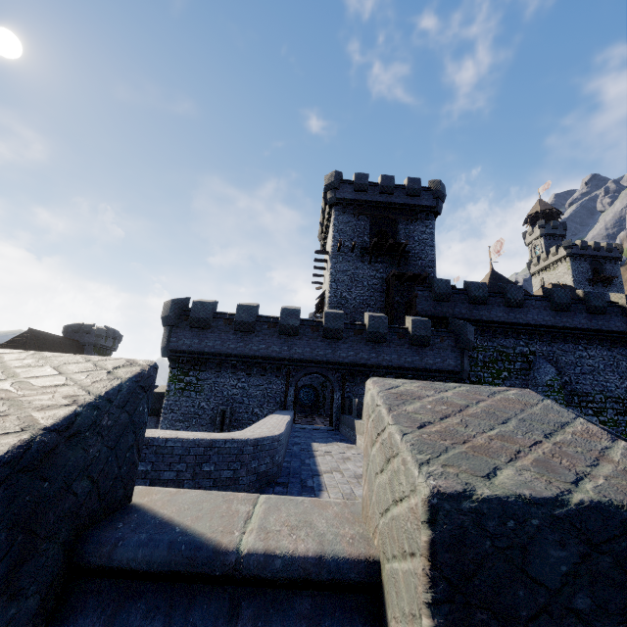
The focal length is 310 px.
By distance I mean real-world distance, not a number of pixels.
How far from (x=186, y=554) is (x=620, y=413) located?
111 feet

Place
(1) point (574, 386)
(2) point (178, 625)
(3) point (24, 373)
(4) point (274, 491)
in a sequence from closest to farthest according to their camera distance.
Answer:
(2) point (178, 625)
(3) point (24, 373)
(4) point (274, 491)
(1) point (574, 386)

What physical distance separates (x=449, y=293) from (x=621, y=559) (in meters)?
26.1

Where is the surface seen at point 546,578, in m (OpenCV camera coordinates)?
(0.85, 0.97, 1.15)

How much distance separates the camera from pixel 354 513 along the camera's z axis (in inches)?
90.7

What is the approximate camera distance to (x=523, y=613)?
112cm

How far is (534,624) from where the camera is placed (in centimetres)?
111

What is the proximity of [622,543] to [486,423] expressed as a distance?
71 cm

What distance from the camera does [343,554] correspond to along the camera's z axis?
5.61ft

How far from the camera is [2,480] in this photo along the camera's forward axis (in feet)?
3.97

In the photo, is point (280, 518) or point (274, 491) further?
point (274, 491)

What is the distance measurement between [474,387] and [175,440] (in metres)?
5.10

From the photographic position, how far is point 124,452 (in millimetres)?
2064

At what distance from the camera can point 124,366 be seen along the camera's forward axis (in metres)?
2.27

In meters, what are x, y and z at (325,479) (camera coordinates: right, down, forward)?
(0.29, 4.00, 7.55)

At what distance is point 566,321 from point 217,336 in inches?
1081

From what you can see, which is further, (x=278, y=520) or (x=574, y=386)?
(x=574, y=386)

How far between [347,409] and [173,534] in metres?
18.2

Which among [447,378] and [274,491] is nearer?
[274,491]

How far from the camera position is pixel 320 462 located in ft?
31.1

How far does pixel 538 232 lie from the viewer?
2849 inches

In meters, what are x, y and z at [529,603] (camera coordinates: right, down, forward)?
(0.77, 1.04, 1.12)

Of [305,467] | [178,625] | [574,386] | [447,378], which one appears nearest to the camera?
[178,625]
